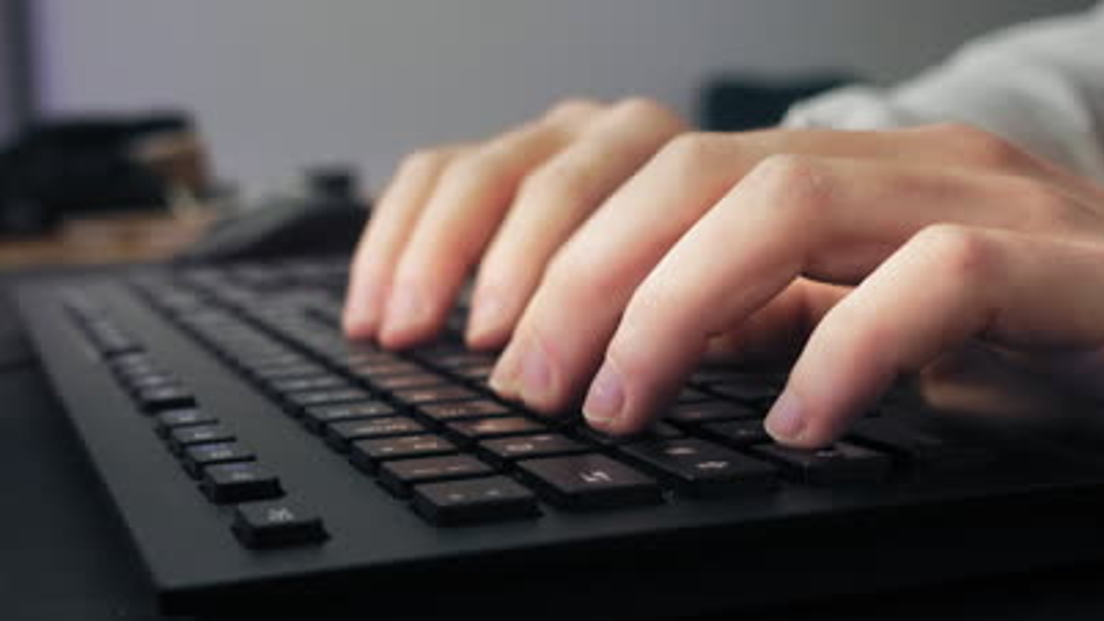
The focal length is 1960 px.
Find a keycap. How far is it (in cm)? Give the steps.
Position in the image: (704, 468)
Endpoints: (627, 452), (773, 482)
Size in pixels = √((773 − 627)² + (482 − 452)²) = 149 px
True size ≈ 1.7 cm
Depth = focal length × true size / size in pixels = 1960 × 1.7 / 149 = 22.4 cm
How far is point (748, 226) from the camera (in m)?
0.253
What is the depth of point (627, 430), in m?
0.248
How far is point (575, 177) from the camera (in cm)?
33.5
